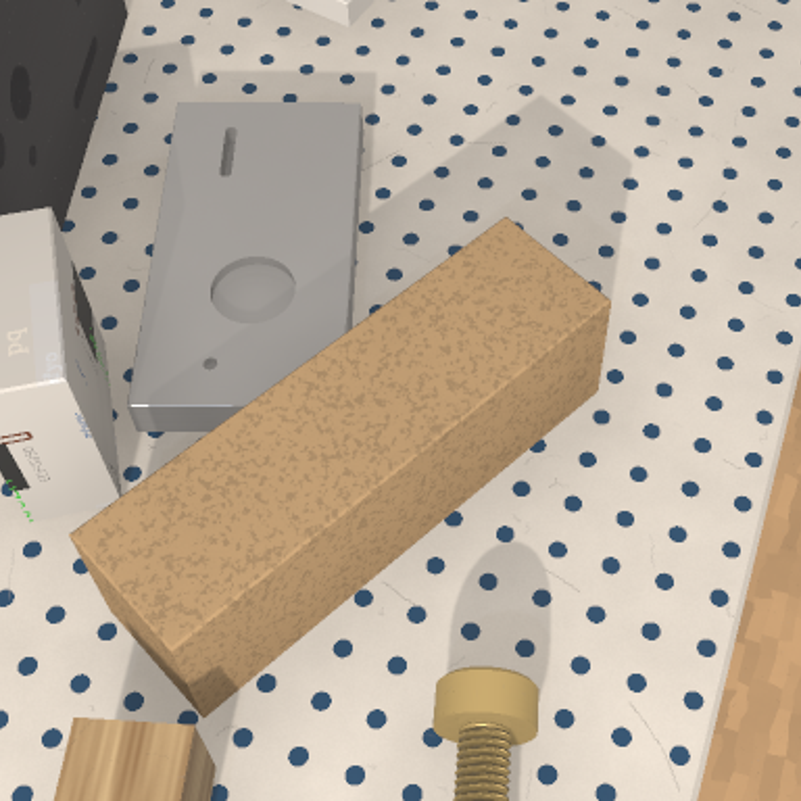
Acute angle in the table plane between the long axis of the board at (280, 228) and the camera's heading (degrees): 5°
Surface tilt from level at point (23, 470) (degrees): 90°
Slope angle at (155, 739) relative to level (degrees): 0°
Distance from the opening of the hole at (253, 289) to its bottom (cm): 0.4 cm
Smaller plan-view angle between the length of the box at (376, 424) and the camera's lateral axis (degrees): 42°
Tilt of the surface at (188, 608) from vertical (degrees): 90°
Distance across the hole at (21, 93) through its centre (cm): 1.9 cm
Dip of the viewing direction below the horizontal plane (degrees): 57°
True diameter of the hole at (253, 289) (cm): 3.0 cm
